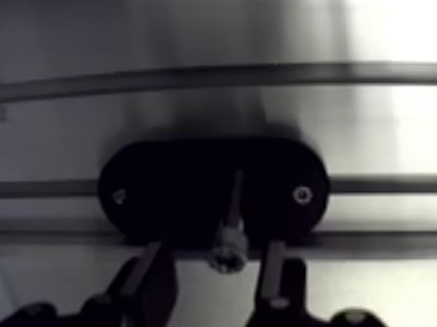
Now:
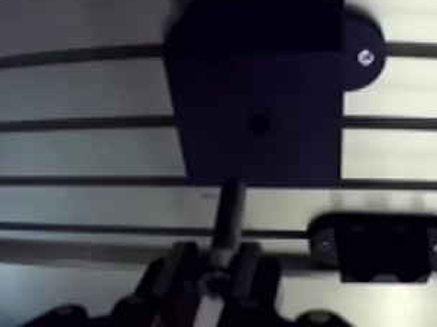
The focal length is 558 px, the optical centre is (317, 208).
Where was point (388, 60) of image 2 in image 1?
out of view
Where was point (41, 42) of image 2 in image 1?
out of view
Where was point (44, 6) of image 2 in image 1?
out of view
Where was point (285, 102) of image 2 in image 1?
out of view
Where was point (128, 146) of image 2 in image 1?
out of view
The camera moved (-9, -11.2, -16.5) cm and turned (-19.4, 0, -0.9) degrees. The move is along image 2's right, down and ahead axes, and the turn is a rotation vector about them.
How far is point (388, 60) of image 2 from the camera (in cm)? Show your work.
In image 1: out of view, so can't triangulate
Depth ≈ 29.2 cm
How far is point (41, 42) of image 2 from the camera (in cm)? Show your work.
In image 1: out of view, so can't triangulate
Depth ≈ 28.3 cm
